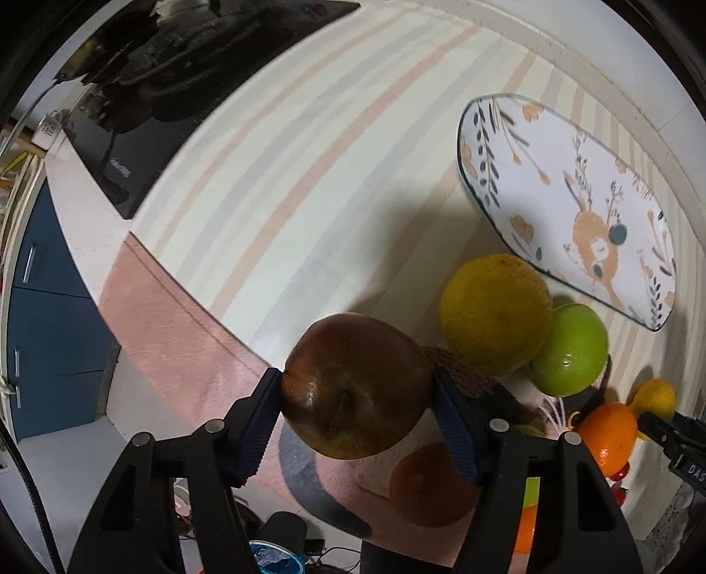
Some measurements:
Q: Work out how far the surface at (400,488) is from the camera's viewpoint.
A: about 11.7 cm
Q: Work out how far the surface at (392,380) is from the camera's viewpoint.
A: about 9.6 cm
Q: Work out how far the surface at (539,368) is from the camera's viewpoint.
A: about 12.2 cm
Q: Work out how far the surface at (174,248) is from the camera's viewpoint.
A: about 17.8 cm
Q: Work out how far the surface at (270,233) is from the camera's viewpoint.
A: about 17.3 cm
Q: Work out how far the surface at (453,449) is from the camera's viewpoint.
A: about 7.9 cm
